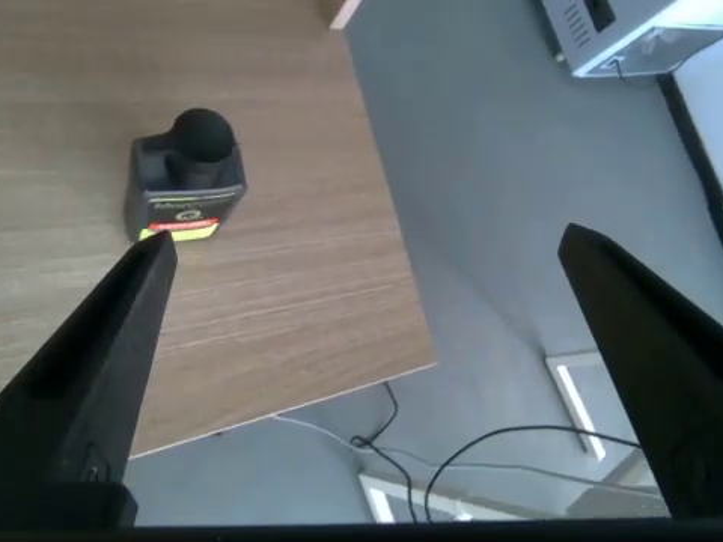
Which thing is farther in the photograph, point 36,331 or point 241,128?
point 241,128

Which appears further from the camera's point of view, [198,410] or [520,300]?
[520,300]

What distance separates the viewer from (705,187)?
2386mm

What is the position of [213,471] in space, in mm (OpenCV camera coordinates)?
(-307, 415, 989)

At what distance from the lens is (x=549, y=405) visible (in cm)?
151.4

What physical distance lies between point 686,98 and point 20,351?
2.897 m

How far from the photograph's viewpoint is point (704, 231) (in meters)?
2.236

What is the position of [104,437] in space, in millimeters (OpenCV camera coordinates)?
(-42, 27, 77)

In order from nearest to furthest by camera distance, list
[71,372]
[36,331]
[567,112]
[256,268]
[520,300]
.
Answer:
[71,372]
[36,331]
[256,268]
[520,300]
[567,112]

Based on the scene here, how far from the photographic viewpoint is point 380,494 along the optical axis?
1068 mm

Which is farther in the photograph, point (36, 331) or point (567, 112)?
point (567, 112)

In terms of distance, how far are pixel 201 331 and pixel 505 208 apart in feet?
4.781

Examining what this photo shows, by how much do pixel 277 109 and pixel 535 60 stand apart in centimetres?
185.8

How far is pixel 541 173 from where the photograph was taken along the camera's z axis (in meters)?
1.806

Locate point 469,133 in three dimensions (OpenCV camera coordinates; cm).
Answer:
(36.0, -46.7, 167.6)

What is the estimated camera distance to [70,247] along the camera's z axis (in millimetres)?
325

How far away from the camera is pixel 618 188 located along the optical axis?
2010 mm

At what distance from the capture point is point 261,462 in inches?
40.85

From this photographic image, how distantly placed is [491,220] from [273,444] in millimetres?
991

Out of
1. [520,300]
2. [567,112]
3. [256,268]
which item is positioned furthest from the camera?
[567,112]

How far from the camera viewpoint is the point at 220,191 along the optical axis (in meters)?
0.292

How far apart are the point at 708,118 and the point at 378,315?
2603 millimetres
